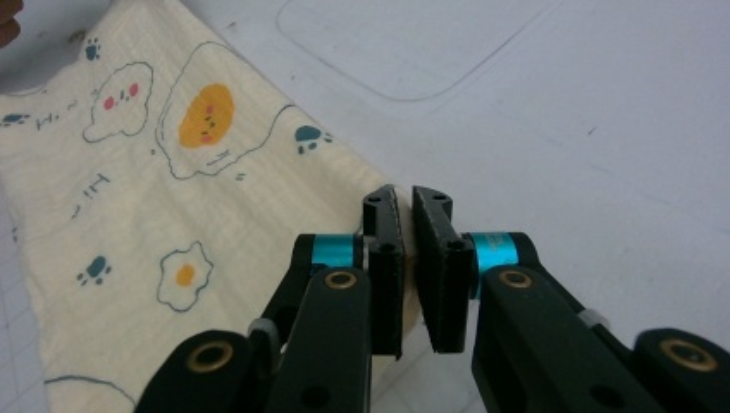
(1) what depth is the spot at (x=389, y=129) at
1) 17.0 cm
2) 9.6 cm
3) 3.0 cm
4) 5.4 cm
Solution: 1
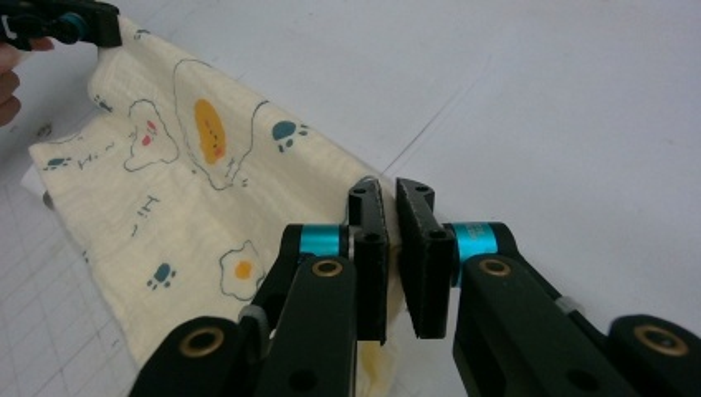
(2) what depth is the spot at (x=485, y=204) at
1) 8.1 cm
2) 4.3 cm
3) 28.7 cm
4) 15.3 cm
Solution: 4
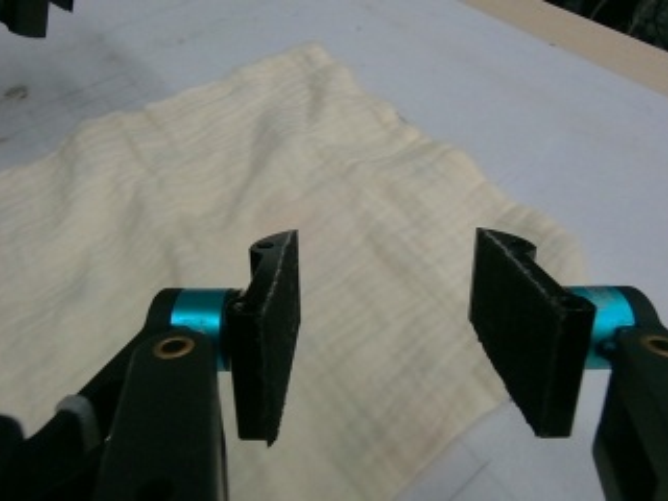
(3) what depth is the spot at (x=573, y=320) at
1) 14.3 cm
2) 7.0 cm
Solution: 2
